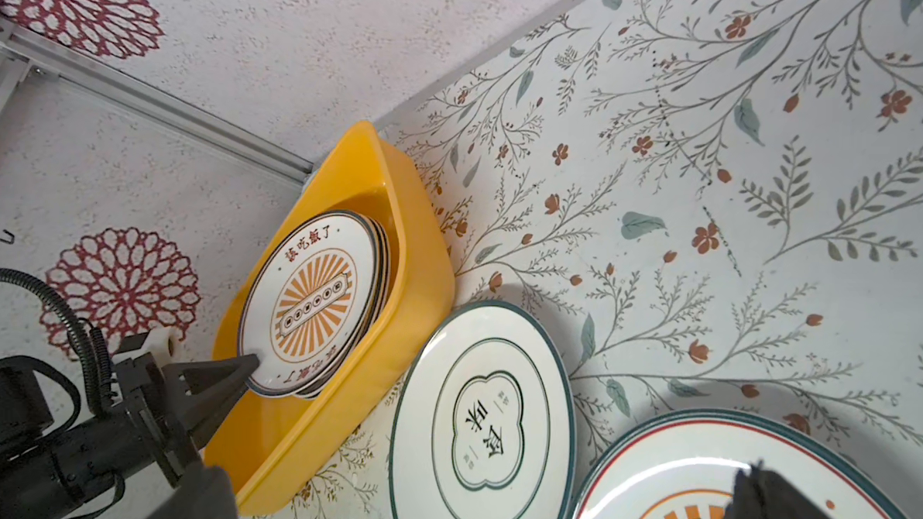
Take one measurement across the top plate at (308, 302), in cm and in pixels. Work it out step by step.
Actual size ≈ 19.3 cm
Opposite edges: (250, 386), (362, 222)
Size in the image = √((362 − 250)² + (386 − 222)²) = 199 px
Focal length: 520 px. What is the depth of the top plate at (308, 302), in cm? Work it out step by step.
Distance from the camera = focal length × actual size / size in the image = 520 × 19.3 / 199 = 50.4 cm
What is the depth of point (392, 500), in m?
0.39
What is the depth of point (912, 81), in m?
0.25
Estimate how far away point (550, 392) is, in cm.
33.2
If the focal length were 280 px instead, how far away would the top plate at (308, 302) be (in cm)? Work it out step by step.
Distance from the camera = focal length × actual size / size in the image = 280 × 19.3 / 199 = 27.2 cm
